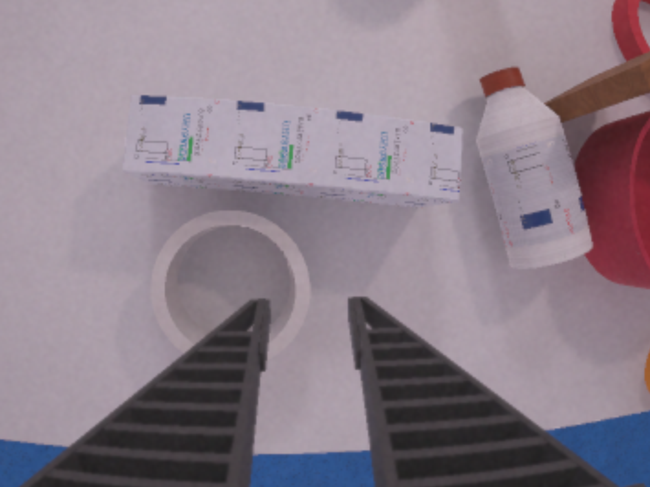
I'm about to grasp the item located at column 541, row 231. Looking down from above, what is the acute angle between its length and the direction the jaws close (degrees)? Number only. 74
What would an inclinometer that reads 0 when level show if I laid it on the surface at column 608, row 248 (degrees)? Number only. 90
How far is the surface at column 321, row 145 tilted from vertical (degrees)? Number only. 90
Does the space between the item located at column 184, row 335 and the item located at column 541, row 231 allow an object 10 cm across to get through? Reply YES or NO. YES.
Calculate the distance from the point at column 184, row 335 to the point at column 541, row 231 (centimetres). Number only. 23
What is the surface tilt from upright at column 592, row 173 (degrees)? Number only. 0
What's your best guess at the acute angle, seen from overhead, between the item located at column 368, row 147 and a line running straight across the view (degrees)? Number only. 5
